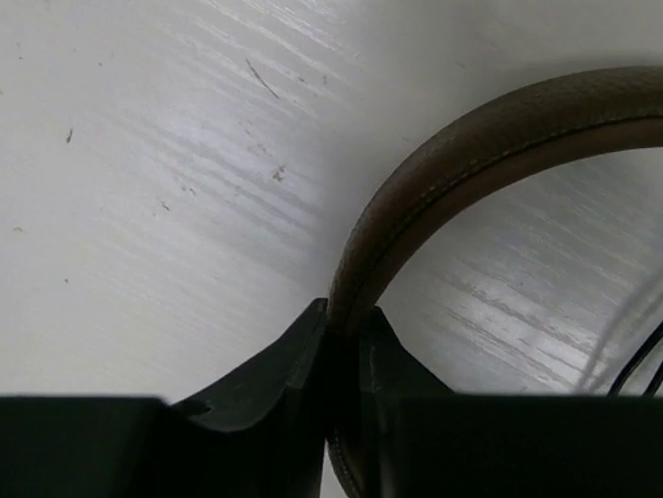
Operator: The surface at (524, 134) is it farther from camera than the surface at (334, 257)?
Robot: No
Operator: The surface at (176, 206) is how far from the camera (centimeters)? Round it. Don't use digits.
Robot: Fifteen centimetres
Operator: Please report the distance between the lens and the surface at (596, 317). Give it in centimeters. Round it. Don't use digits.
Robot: Fourteen centimetres
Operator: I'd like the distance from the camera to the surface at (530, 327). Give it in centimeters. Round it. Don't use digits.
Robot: Fifteen centimetres
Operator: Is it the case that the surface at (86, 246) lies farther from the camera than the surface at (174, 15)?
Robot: Yes
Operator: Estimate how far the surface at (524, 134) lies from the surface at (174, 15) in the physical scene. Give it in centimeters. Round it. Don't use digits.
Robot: Eight centimetres
